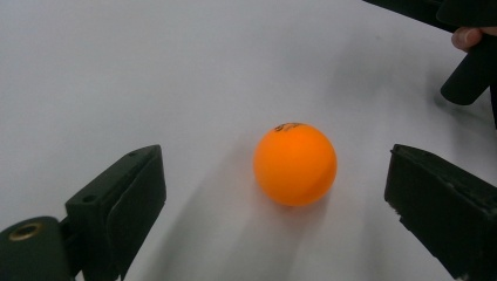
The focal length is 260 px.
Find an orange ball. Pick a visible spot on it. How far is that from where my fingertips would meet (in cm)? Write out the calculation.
Where the fingertips would meet: at (270, 157), depth ≈ 11.4 cm
Orange ball: at (294, 156), depth ≈ 10.9 cm
Forward = object depth − fingertip depth = 10.9 − 11.4 = -0.5 cm
Right of the fingertips ≈ 1.0 cm
Down from the fingertips ≈ -0.1 cm
Total distance = √(forward² + right² + down²) = √((-0.5)² + 1.0² + (-0.1)²) = 1.1 cm
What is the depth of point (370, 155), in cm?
17.0
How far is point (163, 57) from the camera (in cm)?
19.5
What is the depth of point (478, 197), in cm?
6.2
